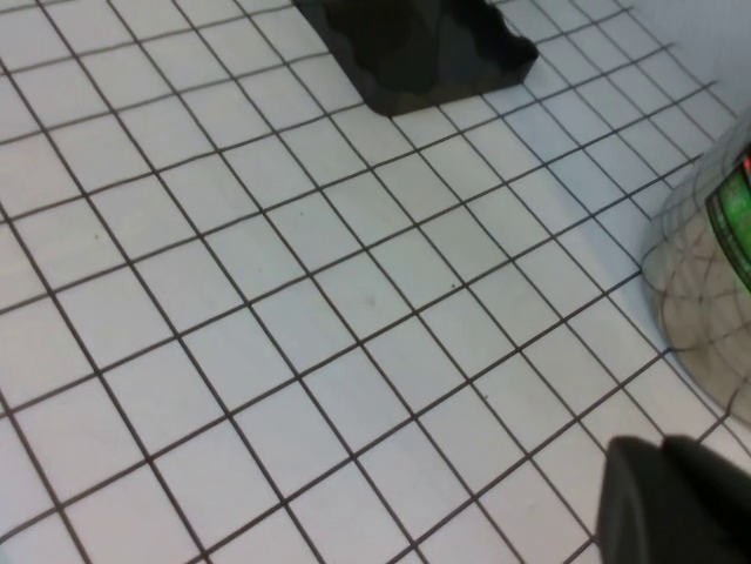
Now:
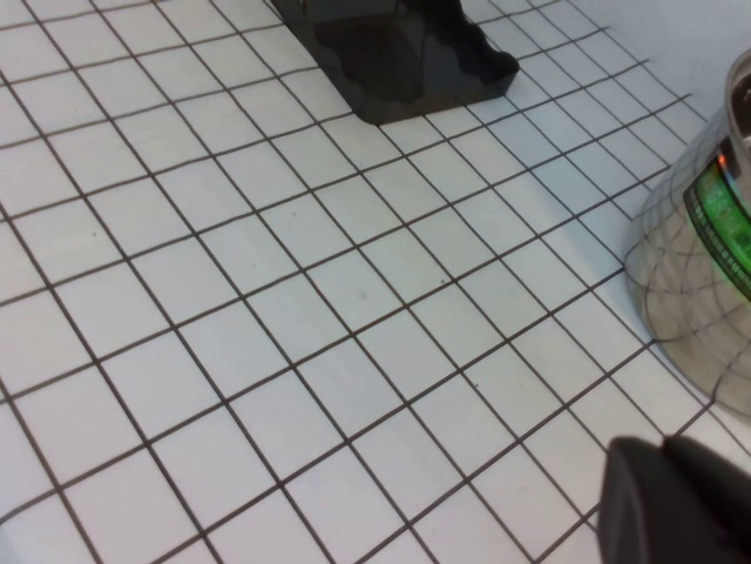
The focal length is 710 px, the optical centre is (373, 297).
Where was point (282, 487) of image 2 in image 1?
[285, 505]
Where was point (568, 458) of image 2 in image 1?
[578, 474]
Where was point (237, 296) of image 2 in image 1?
[242, 302]
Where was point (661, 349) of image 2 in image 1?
[676, 359]
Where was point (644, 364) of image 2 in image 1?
[659, 375]
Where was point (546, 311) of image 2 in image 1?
[559, 318]
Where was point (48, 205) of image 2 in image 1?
[49, 205]
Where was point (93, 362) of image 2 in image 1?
[95, 373]
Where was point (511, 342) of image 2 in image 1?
[522, 351]
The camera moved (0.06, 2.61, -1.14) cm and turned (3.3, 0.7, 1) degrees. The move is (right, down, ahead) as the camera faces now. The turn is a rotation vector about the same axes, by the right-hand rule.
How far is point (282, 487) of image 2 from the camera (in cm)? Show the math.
In image 1: (285, 505)
Lens distortion: small
With the camera's turn undone = (285, 505) rotated by (-3.3, -0.7, -1) degrees = (279, 552)
Shift in y = 552 - 487 = 65 px
Pixels from centre = 552 - 297 = 255 px
Depth = (focal length * move down - pixels from centre * move ahead) / shift = (710 * 2.61 - 255 * (-1.14)) / 65 = (1853.1 - (-290.7)) / 65 = 2143.8 / 65 = 33.0 cm
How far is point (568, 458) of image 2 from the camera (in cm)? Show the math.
In image 1: (578, 474)
Lens distortion: small
With the camera's turn undone = (578, 474) rotated by (-3.3, -0.7, -1) degrees = (575, 514)
Shift in y = 514 - 458 = 56 px
Pixels from centre = 514 - 297 = 217 px
Depth = (focal length * move down - pixels from centre * move ahead) / shift = (710 * 2.61 - 217 * (-1.14)) / 56 = (1853.1 - (-247.38)) / 56 = 2100.48 / 56 = 37.5 cm
